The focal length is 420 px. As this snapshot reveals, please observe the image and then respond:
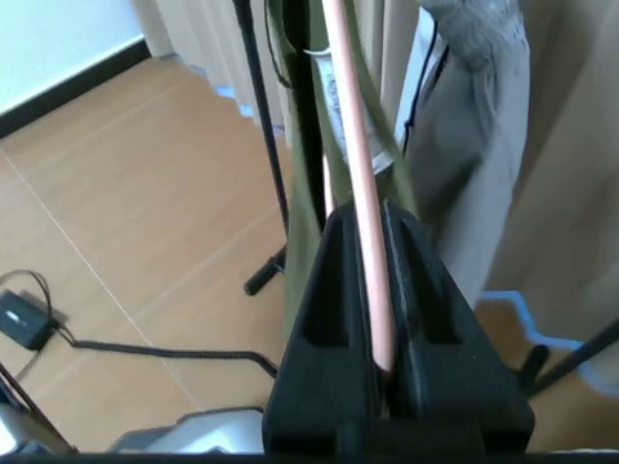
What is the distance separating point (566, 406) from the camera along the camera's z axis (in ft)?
3.232

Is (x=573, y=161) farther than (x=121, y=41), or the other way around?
(x=121, y=41)

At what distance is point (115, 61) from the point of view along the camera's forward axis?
1827mm

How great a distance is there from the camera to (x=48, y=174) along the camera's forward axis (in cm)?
160.3

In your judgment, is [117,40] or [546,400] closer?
[546,400]

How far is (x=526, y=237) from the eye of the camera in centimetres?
92.2

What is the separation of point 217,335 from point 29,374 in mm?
539

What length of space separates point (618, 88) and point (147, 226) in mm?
1292

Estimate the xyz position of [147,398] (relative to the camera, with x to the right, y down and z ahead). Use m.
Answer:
(-0.423, 0.441, 1.130)

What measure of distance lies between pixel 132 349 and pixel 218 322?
0.820 feet

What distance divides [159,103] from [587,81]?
1.525m

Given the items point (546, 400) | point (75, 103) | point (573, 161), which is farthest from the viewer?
point (75, 103)

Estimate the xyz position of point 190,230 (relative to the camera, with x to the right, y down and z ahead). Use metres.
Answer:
(-0.375, -0.005, 1.365)

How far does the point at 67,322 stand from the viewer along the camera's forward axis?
127.8 centimetres

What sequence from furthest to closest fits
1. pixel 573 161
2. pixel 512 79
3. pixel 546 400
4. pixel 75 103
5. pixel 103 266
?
pixel 75 103 > pixel 103 266 > pixel 546 400 > pixel 573 161 > pixel 512 79

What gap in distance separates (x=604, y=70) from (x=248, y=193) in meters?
1.038

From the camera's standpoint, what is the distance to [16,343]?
1263 mm

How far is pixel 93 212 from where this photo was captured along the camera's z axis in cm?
147.6

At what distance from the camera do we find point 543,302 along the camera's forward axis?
105.9 cm

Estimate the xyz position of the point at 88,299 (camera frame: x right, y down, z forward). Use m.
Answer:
(-0.663, 0.205, 1.308)

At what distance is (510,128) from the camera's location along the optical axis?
0.974 ft

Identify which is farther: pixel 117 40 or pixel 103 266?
pixel 117 40

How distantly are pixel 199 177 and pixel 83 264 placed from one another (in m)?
0.457
